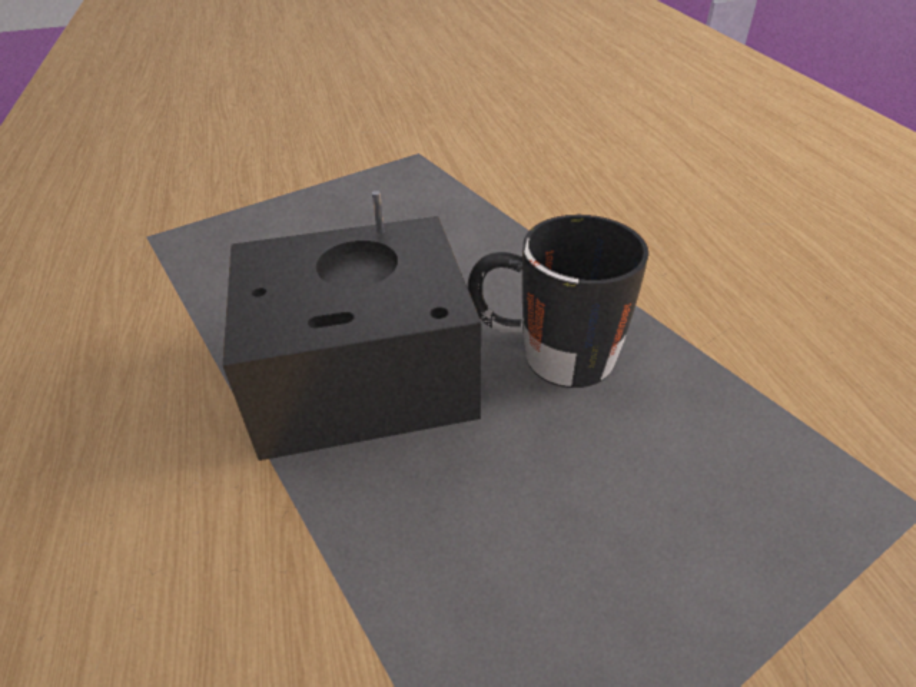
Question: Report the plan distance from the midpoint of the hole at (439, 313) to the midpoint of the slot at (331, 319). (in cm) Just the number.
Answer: 6

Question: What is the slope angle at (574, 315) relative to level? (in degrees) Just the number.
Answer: 88

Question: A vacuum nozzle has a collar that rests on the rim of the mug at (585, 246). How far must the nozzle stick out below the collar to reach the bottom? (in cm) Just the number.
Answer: 9

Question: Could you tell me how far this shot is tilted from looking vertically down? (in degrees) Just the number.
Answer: 48

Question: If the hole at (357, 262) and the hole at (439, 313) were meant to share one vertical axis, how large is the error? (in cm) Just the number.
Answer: 7

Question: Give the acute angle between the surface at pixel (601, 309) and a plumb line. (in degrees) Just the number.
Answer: 2

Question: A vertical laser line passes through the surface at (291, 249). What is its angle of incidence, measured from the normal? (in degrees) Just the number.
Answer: 0

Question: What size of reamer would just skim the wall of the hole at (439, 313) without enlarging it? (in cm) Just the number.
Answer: 1

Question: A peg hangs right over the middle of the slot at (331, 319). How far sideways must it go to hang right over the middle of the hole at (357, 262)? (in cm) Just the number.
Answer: 5

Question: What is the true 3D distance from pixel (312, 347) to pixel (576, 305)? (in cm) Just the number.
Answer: 15

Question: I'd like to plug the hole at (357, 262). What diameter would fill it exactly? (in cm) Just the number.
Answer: 5

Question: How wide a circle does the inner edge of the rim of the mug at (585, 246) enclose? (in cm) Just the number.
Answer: 7

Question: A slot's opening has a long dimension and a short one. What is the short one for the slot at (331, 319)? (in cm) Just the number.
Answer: 1

